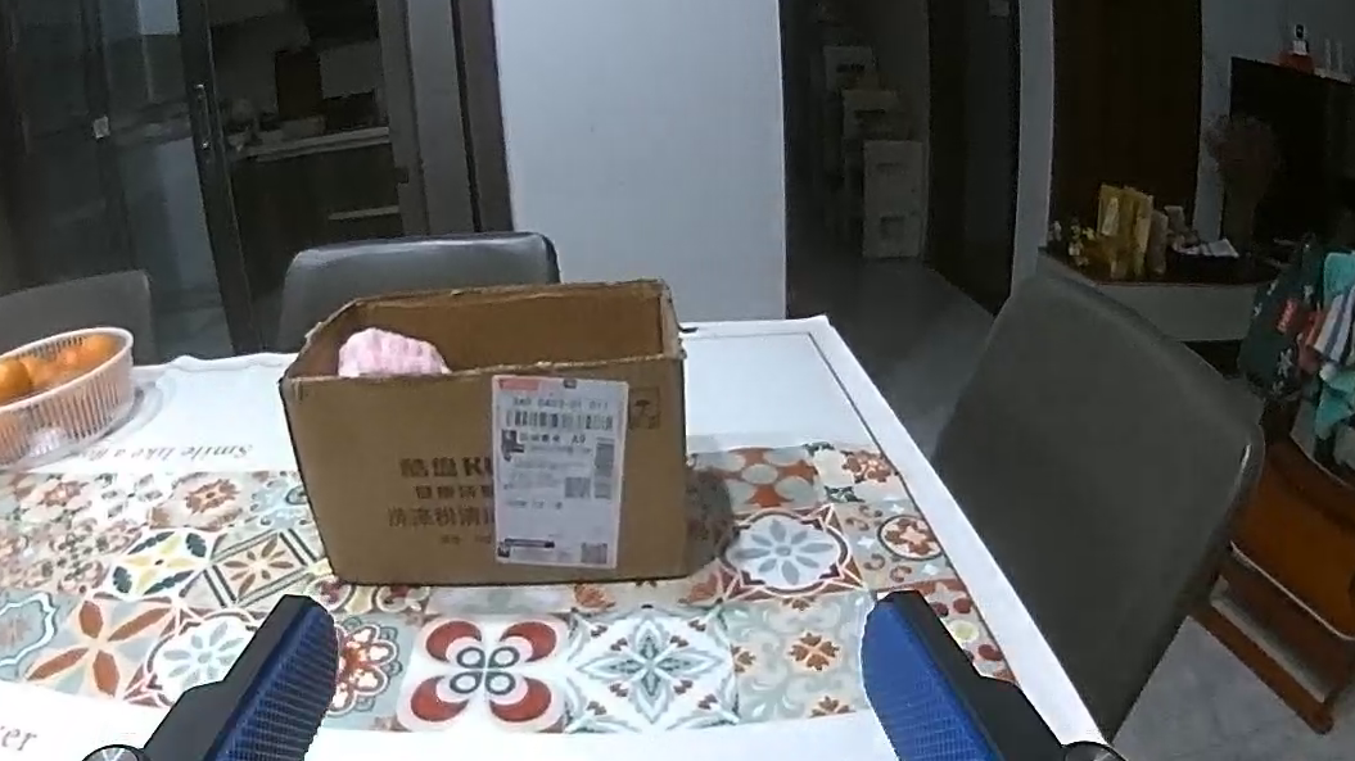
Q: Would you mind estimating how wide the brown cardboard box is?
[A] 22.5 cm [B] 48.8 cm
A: A
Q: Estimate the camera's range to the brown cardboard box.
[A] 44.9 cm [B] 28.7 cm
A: A
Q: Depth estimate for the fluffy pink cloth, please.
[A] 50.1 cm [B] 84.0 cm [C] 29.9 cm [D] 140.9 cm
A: A
